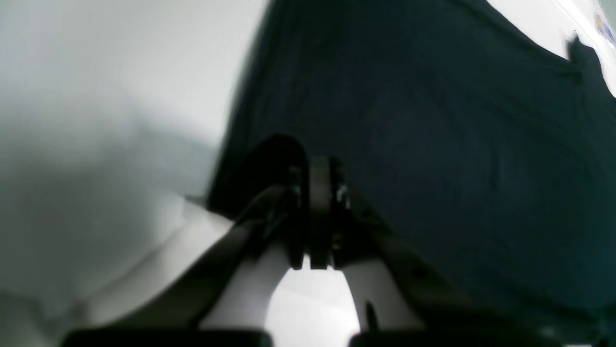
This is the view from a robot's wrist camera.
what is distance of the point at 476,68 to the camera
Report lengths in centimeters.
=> approximately 30.3 cm
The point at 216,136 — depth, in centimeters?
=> approximately 17.1 cm
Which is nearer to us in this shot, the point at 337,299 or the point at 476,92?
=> the point at 337,299
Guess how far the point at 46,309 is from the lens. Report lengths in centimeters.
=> approximately 12.6 cm
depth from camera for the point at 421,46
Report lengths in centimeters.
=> approximately 27.4 cm
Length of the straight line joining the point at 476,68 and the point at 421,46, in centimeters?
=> approximately 8.2 cm
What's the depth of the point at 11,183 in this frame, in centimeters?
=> approximately 12.8 cm
